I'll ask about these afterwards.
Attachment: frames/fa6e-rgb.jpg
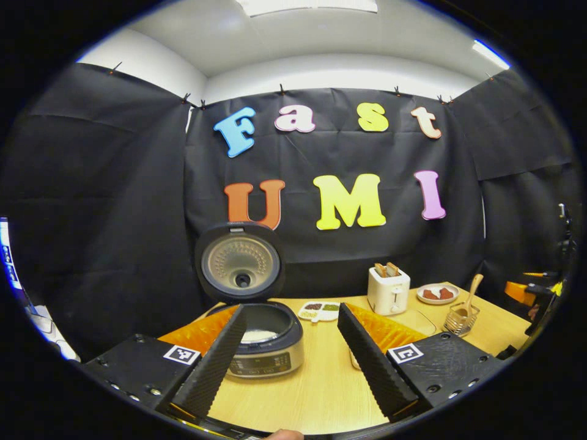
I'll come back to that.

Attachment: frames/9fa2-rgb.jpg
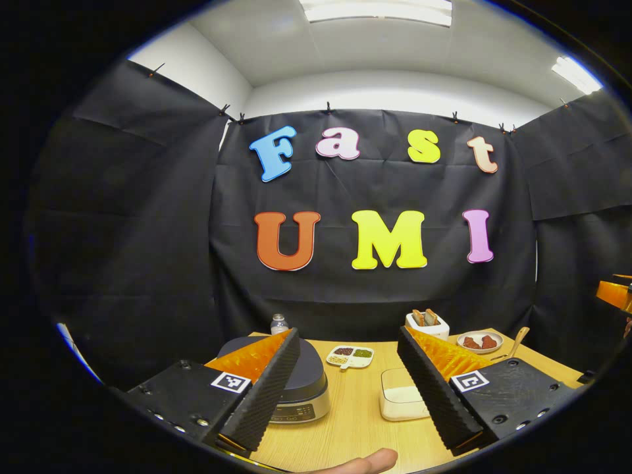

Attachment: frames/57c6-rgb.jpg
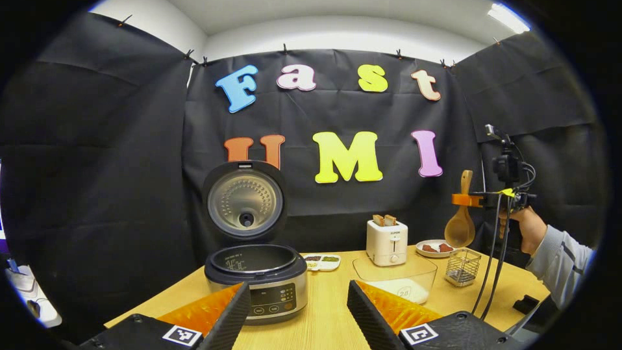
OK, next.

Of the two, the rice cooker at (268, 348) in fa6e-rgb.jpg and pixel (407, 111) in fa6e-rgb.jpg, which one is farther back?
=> Pixel (407, 111) in fa6e-rgb.jpg
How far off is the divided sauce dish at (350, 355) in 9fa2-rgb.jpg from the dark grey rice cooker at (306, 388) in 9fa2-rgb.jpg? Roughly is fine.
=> 45 cm
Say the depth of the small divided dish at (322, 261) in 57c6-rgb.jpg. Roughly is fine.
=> 74 cm
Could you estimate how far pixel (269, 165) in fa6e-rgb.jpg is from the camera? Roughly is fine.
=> 97 cm
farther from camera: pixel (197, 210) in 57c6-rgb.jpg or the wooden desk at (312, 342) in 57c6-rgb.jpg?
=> Pixel (197, 210) in 57c6-rgb.jpg
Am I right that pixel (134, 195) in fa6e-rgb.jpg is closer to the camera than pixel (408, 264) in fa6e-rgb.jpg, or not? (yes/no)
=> Yes
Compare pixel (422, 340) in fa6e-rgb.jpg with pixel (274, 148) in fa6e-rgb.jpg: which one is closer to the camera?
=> Pixel (422, 340) in fa6e-rgb.jpg
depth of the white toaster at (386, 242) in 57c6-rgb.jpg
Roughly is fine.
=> 64 cm
